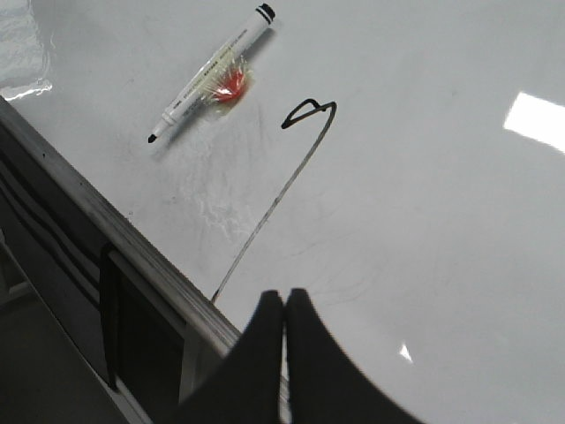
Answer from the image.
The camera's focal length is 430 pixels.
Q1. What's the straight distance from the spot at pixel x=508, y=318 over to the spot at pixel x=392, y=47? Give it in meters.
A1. 0.186 m

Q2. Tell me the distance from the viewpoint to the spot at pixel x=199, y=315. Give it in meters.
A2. 0.296 m

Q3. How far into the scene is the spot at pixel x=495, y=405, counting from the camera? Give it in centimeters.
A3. 22.0 cm

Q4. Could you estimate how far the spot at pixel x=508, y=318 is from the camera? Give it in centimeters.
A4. 22.9 cm

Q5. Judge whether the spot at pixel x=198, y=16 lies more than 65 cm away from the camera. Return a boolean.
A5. False

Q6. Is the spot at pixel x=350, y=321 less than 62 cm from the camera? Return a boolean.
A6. True

